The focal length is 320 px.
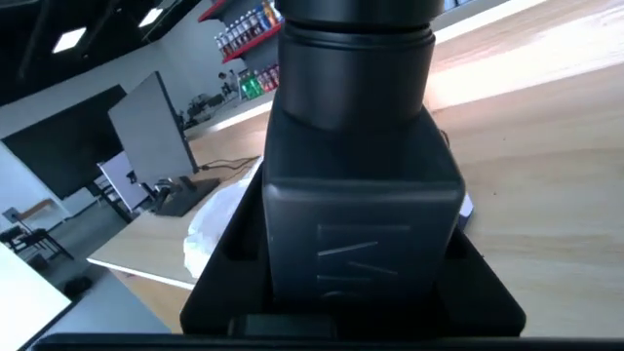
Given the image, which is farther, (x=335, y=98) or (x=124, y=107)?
(x=124, y=107)

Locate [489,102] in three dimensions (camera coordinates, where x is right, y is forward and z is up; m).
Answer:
(0.335, 0.593, 0.138)

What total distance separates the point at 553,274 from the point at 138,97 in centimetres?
102.9

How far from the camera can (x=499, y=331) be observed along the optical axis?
2.57 inches

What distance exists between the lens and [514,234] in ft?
1.121

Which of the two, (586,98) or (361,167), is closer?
(361,167)

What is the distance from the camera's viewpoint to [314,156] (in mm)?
62

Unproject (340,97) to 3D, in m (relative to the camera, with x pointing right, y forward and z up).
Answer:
(0.006, 0.064, 0.016)

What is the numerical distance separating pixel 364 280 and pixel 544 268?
12.35 inches

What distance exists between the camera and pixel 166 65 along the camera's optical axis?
540.0cm

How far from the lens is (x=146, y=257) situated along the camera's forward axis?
2.772 ft

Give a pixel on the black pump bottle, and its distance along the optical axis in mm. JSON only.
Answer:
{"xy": [361, 185], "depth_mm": 57}

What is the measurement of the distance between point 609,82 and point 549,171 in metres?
0.214

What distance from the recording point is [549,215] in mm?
338

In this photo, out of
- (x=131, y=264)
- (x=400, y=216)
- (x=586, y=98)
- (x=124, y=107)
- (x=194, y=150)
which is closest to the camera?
(x=400, y=216)

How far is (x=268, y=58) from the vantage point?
2.629 metres

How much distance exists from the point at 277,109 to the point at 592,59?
65.1 centimetres

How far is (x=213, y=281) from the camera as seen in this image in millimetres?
72
